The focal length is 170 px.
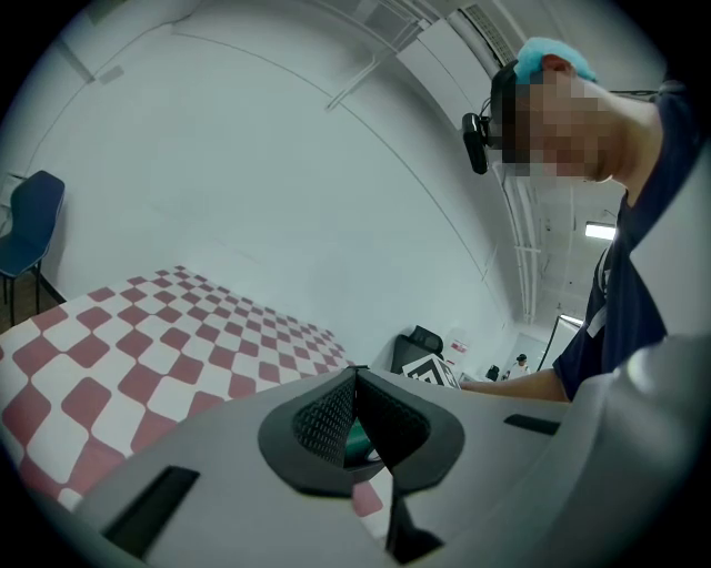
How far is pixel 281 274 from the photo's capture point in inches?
35.37

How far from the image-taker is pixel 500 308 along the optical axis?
2.62 metres

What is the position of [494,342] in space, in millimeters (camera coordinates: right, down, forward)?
(3064, 1262, 2949)

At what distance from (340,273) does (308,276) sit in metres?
0.21

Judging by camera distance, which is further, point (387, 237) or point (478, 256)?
point (478, 256)

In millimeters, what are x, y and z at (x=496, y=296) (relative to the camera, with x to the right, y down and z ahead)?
(2411, 204, 2377)

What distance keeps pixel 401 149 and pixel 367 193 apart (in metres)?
0.52

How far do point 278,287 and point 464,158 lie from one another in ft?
7.41

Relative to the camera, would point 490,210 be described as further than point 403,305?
Yes

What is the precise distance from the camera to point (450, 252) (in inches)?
60.45

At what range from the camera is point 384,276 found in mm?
1225

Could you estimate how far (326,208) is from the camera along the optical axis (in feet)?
3.05

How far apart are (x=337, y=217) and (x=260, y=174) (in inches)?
19.46

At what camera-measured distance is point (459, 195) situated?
145.4 cm

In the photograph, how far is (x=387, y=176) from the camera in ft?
3.47

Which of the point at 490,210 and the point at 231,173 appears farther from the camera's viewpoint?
the point at 490,210

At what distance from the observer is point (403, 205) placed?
1169 mm
